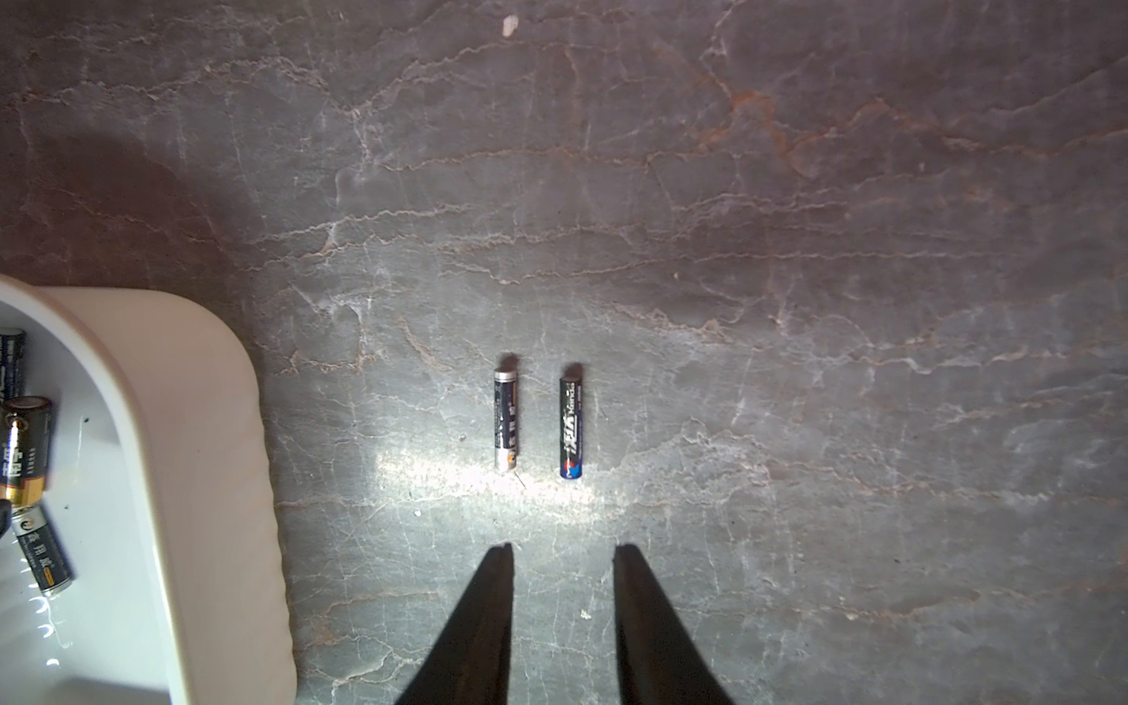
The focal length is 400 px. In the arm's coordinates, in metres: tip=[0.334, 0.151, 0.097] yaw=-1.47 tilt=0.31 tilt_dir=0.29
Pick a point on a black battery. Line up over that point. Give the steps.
Black battery: at (570, 383)
Spot straight below the gripper: (570, 440)
Offset right in the image ≈ -0.001 m
Offset up in the image ≈ 0.023 m
Image right, in the arm's axes = (cos(yaw), sin(yaw)) = (cos(-1.47), sin(-1.47)) = (0.101, -0.995)
Image up, in the arm's axes = (-sin(yaw), cos(yaw)) = (0.995, 0.101)
Move = offset right × image right + offset up × image up = -0.001 × (0.101, -0.995) + 0.023 × (0.995, 0.101) = (0.023, 0.003) m
New position = tip + move = (0.334, 0.151) + (0.023, 0.003) = (0.357, 0.154) m
Distance to move = √(0.023² + 0.003²) = 0.023 m
Lined up before moving (within 0.02 m)? 0.023 ≥ 0.02, so no
